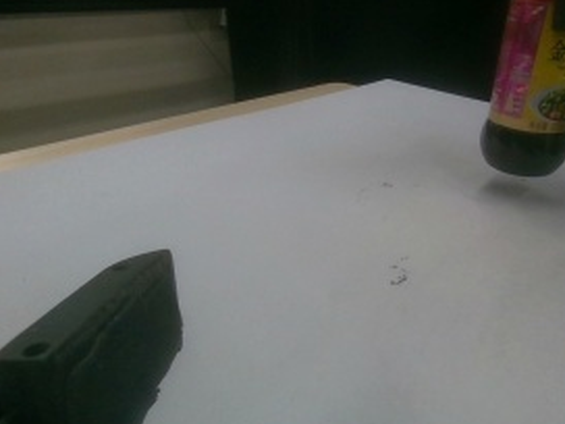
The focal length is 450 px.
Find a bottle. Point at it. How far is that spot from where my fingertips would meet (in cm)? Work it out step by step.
Where the fingertips would meet: pixel (379, 265), depth ≈ 11.2 cm
Bottle: pixel (547, 57), depth ≈ 29.3 cm
Forward = object depth − fingertip depth = 29.3 − 11.2 = 18.1 cm
Right of the fingertips ≈ 12.8 cm
Down from the fingertips ≈ -12.5 cm
Straight-line distance = √(forward² + right² + down²) = √(18.1² + 12.8² + (-12.5)²) = 25.4 cm
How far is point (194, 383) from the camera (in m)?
0.19
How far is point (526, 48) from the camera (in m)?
0.30
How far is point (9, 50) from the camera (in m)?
1.21
